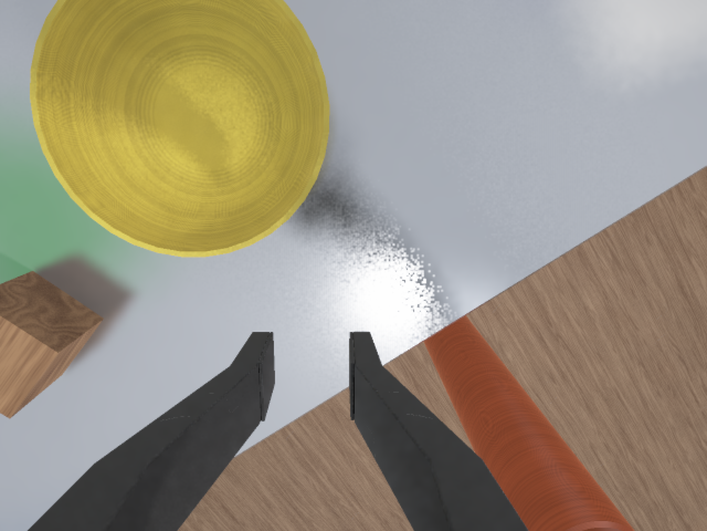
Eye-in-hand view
how far sideways is the block from the tool tip
(in cm) Digits only. Count left as positive.
16.0
the move, not forward, that aims the claw at the bowl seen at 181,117? (in cm) Digits only. Positive means left and up.
[8.5, 9.2]
Along the line the hand is pointing, how far ahead of the fingertips does the bowl lie? (in cm) Digits only.
14.0
Would the tool's pointing direction hit within 4.7 cm of point 256,195? Yes or no?
No
the move, not forward, that aims the claw at point 150,254? (in cm) Digits only. Count left and up as positive.
[11.4, 0.6]
State the lateral offset of point 265,153 with respect to the gripper tips. (in cm) Digits only. Use signs: + is left.
3.5
Using the camera on my hand, how far up or down is point 265,153 from where I point? (in cm) Digits only. Use signs: + is up.
7.1
